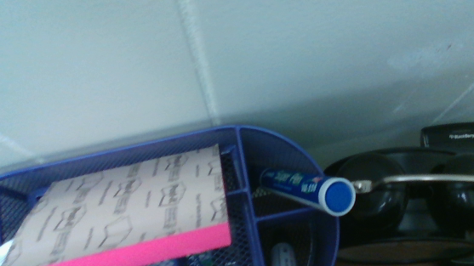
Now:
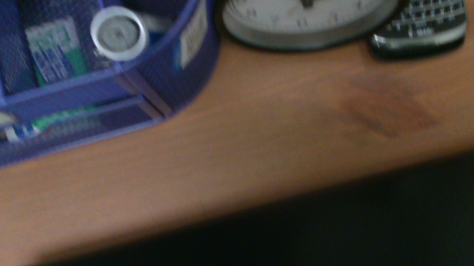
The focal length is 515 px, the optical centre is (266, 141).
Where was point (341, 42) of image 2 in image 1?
[419, 263]
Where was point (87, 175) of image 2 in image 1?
out of view
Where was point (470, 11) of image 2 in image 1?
out of view
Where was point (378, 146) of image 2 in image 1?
out of view
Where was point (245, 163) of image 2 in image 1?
out of view
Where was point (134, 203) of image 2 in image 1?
out of view
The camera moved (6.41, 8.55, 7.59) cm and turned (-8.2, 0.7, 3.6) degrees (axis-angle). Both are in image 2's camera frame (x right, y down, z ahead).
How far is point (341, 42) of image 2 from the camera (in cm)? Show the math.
In image 1: (419, 263)
Lens distortion: small
Without the rotation = (419, 263) rotated by (8.2, -0.7, -3.6) degrees = (414, 178)
Shift in y = 178 − 42 = 136 px
Pixels from centre = 178 − 141 = 37 px
Depth = (focal length × move down − pixels from centre × move ahead) / shift = (515 × 8.55 − 37 × 7.59) / 136 = (4403.25 − 280.83) / 136 = 4122.42 / 136 = 30.3 cm
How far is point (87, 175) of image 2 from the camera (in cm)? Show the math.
In image 1: out of view, so can't triangulate
Estimated depth ≈ 30.7 cm
